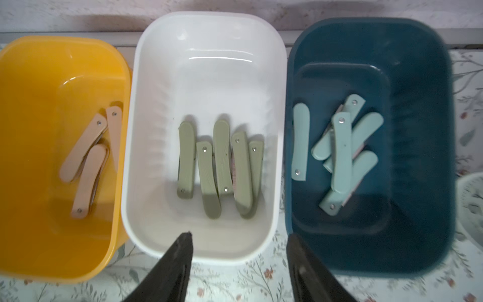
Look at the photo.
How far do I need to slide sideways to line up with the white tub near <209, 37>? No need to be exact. Left 4 cm
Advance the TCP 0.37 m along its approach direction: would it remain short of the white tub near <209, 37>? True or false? False
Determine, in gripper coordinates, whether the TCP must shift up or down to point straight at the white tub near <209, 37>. Up
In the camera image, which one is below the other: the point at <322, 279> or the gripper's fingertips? The point at <322, 279>
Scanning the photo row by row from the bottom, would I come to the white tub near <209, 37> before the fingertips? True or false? False
